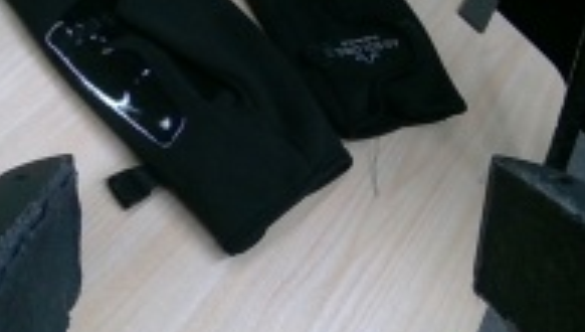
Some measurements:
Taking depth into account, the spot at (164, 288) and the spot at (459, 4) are 11.3 in apart.
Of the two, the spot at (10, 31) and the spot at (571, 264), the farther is the spot at (10, 31).
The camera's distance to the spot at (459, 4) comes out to 16.8 in.
